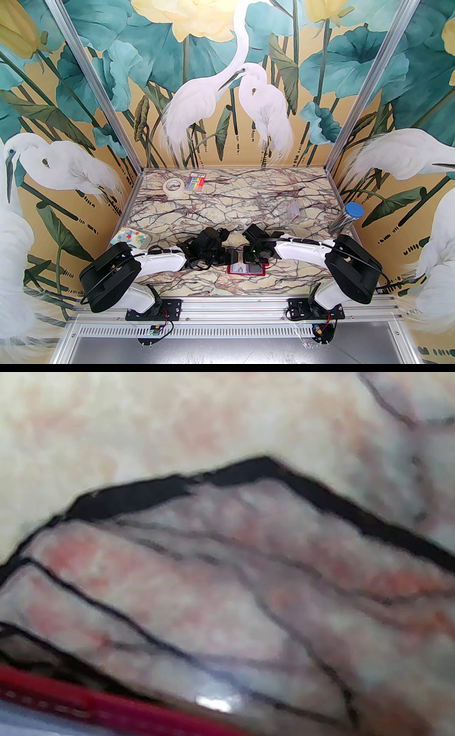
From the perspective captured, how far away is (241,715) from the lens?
0.256 ft

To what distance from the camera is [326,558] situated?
0.235ft

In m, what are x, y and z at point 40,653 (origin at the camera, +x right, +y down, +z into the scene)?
(-0.029, 0.015, 0.086)

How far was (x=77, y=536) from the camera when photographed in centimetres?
8.1

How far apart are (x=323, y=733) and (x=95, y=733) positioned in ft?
0.105

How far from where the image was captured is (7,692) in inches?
3.24

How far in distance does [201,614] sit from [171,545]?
0.010 meters

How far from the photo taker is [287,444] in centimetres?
7.1

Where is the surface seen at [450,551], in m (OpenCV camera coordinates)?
(0.027, -0.001, 0.067)

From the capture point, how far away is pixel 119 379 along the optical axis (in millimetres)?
76

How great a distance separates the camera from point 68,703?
8.0cm

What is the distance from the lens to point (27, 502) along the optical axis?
3.26 inches

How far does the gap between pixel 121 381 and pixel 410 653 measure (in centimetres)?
5.2

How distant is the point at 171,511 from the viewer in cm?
7.7

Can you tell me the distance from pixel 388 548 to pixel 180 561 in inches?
1.07

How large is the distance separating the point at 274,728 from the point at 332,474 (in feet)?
0.114

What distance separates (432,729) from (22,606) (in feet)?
0.206

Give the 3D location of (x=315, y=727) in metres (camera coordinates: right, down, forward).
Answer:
(0.012, 0.023, 0.075)
